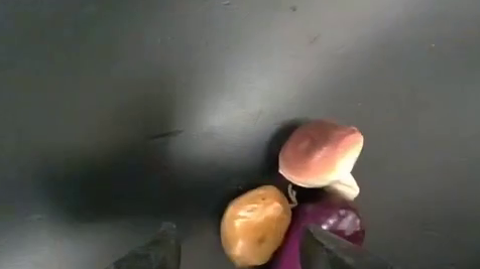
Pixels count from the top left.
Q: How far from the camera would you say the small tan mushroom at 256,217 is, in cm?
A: ~12 centimeters
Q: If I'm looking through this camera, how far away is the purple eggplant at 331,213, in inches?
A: ~5 inches
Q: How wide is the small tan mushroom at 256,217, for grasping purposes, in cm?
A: ~3 centimeters
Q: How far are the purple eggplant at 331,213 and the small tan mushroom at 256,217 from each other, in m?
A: ~0.03 meters
